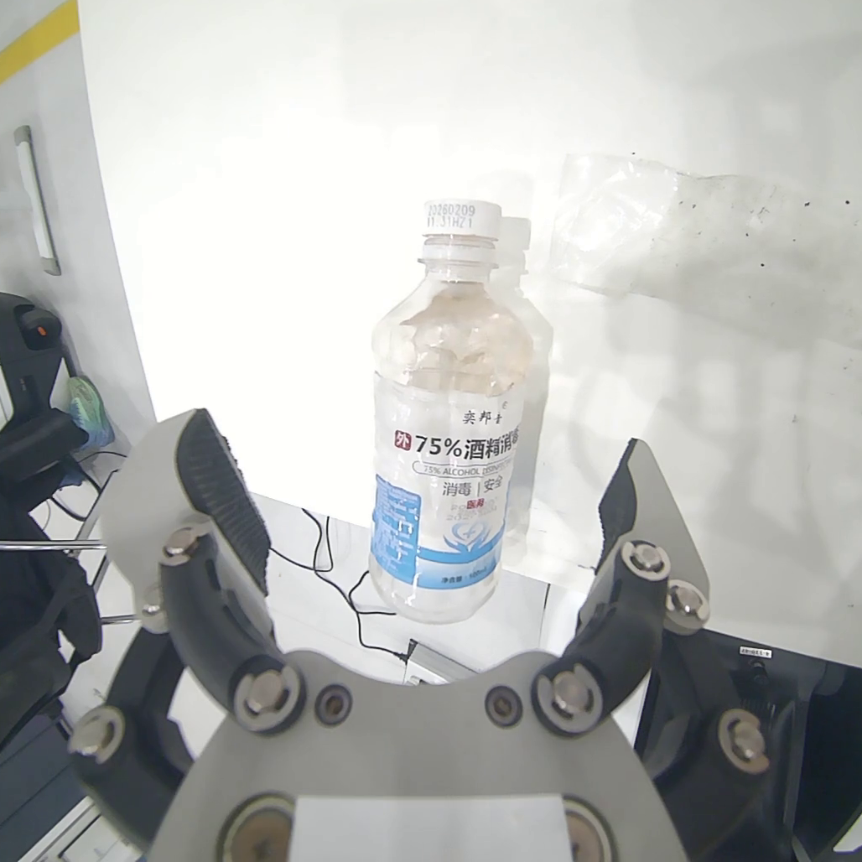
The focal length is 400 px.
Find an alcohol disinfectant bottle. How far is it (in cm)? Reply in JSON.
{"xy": [451, 412], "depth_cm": 14.8}
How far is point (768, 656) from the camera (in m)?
0.53
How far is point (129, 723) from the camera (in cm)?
6.4
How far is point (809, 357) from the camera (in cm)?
14.1
